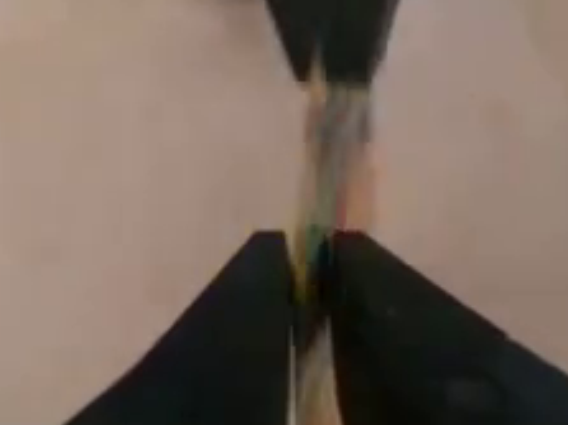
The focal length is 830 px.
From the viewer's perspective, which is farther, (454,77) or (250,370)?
(454,77)

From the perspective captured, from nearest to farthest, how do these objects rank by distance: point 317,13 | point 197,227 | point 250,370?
point 250,370 → point 317,13 → point 197,227

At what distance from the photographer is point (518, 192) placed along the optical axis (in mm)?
178

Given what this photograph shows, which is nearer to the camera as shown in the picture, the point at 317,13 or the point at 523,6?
the point at 317,13

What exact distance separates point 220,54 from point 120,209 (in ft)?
0.156

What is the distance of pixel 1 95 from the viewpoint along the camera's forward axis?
0.211 metres

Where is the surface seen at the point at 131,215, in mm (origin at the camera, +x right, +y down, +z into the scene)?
(-36, 0, 189)

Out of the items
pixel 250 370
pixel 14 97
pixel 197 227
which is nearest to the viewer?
pixel 250 370

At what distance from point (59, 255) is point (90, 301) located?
14mm

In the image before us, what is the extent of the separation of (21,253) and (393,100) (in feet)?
0.306

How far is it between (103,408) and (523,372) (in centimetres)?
3.6

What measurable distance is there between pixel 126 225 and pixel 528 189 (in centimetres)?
8.8

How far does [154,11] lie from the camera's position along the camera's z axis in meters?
0.215

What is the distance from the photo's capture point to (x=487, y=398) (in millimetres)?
69

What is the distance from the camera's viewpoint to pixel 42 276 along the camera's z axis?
185 millimetres

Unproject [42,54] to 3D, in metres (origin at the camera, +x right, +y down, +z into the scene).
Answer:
(-0.065, -0.042, 0.215)

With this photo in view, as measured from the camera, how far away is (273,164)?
7.47 inches

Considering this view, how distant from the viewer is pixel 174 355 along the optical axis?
74mm

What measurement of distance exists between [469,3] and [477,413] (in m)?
0.153

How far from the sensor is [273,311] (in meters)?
0.085

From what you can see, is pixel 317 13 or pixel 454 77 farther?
pixel 454 77

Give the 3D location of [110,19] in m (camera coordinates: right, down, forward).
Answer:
(-0.047, -0.052, 0.217)

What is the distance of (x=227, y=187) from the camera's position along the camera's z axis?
189mm
